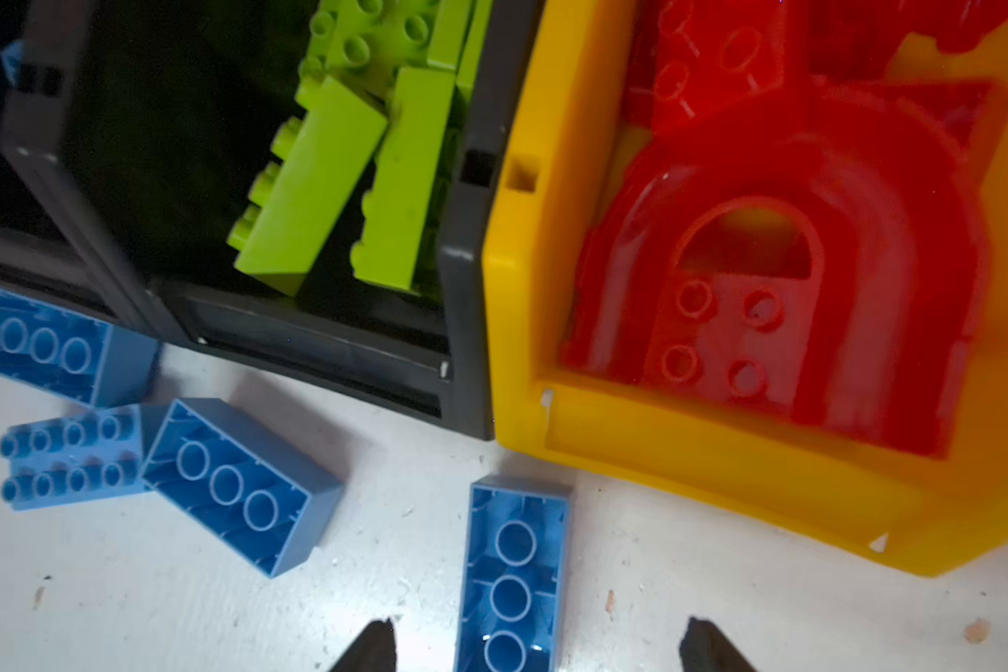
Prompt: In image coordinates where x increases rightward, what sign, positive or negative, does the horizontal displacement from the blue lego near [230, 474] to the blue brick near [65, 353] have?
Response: negative

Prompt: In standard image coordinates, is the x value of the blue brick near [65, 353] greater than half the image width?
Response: no

